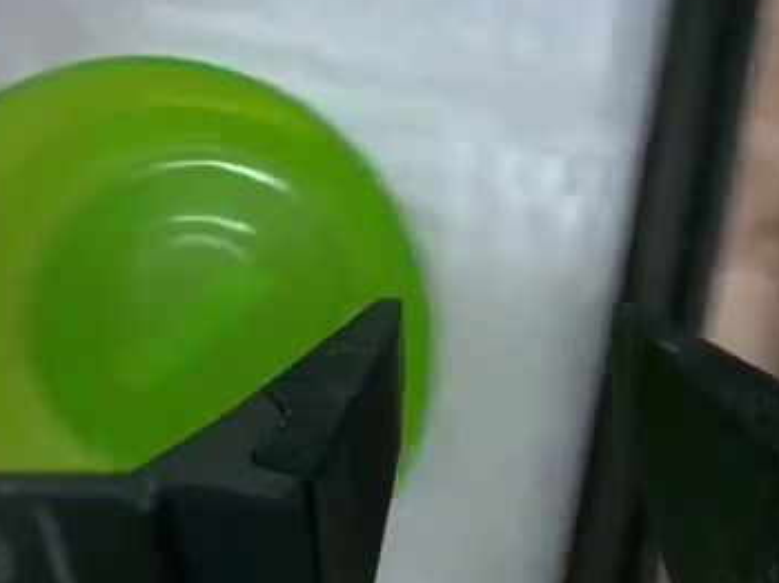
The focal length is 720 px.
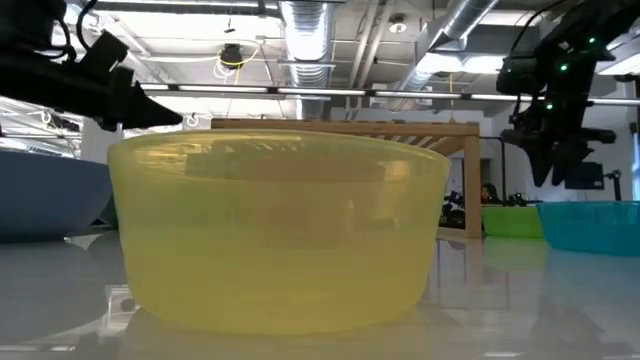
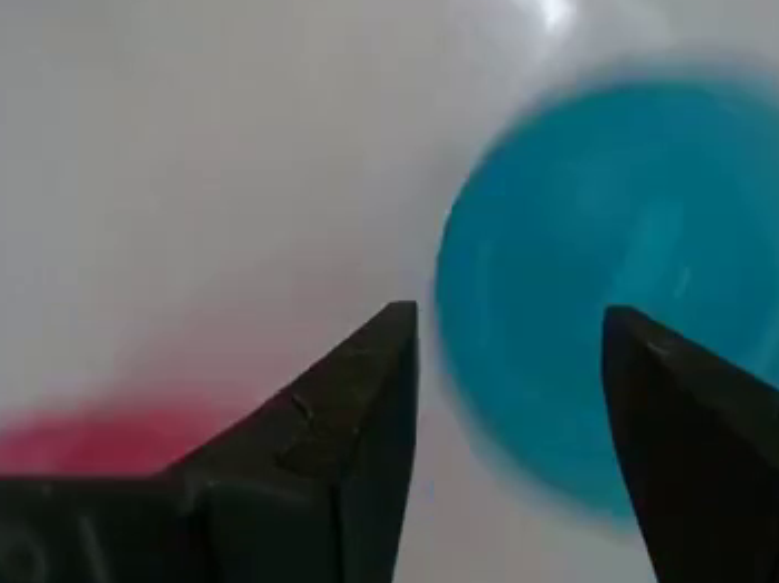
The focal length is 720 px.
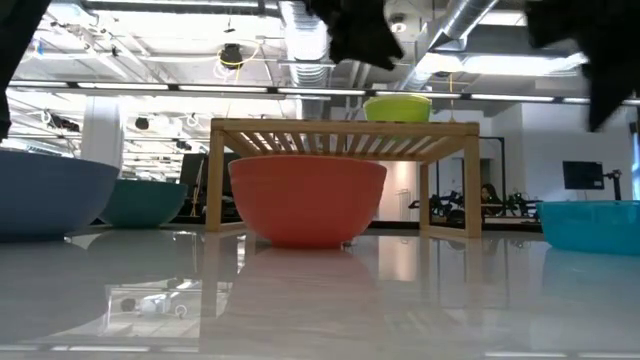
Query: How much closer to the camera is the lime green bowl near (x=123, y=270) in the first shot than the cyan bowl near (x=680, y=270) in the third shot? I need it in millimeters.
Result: 58 mm
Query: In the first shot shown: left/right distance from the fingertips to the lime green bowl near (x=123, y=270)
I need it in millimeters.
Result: 93 mm to the left
